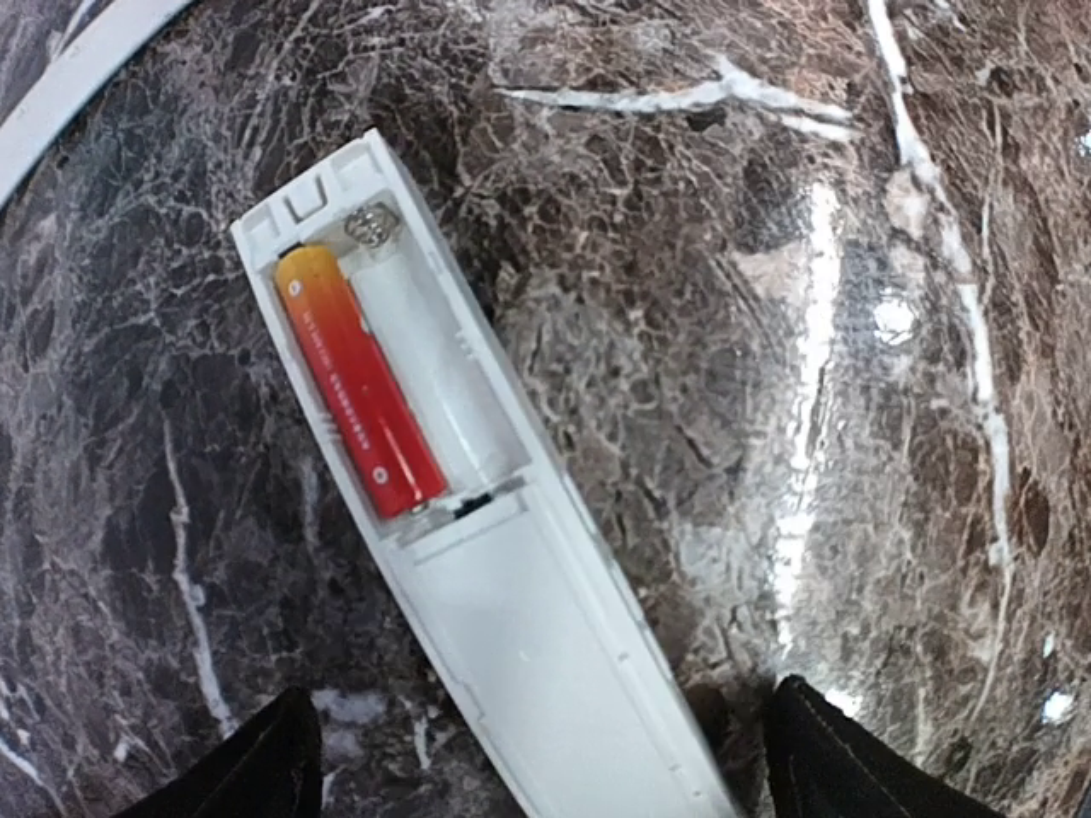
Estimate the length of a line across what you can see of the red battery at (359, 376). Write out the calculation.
True span: about 1.0 cm
Edges: (323, 394), (386, 363)
Span in the image = sqrt((386 - 323)^2 + (394 - 363)^2) = 70 px
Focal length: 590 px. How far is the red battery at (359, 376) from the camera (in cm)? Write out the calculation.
Depth = focal length * true span / span in the image = 590 * 1.0 / 70 = 8.4 cm
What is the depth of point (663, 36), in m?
0.101
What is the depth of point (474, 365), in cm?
8.2
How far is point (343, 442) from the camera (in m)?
0.083
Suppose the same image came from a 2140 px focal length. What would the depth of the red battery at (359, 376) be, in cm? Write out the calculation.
Depth = focal length * true span / span in the image = 2140 * 1.0 / 70 = 30.6 cm
